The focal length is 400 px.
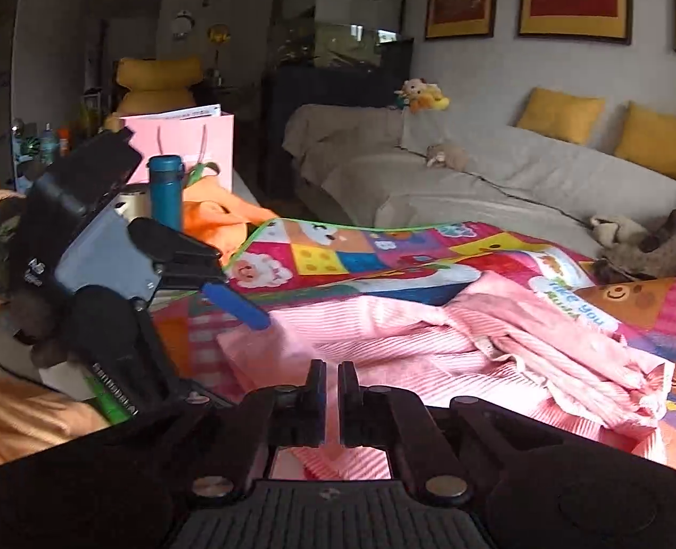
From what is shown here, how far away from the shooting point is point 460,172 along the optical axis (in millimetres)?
1726

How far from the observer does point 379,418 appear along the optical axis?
9.8cm

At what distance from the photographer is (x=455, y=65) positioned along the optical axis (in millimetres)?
2121

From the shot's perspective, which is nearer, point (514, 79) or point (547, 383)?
point (547, 383)

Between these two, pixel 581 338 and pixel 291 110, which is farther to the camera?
pixel 291 110

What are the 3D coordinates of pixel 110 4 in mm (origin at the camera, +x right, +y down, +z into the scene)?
(-2740, -3302, 3400)

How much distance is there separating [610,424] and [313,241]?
67.7 cm

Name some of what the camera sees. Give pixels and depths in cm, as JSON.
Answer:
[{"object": "grey sofa", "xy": [484, 182], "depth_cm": 167.7}, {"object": "mat", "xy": [324, 247], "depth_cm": 84.2}, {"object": "pink bag", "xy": [197, 140], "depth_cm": 103.0}, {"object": "pink garment", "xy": [430, 342], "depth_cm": 35.1}, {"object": "blue bottle", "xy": [164, 188], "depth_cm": 62.9}]

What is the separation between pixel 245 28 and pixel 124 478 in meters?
4.64

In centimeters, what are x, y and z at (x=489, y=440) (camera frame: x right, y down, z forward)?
(3.0, 3.2, 6.8)

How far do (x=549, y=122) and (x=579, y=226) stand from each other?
1.994ft

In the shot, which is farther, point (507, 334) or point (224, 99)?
point (224, 99)

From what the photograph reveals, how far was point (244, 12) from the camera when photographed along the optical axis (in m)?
3.60

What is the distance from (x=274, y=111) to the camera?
2311 millimetres

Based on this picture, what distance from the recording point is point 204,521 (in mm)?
47

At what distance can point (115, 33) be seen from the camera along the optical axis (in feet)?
11.80

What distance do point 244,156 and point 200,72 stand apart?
0.77 meters

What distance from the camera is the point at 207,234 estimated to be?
0.69 m
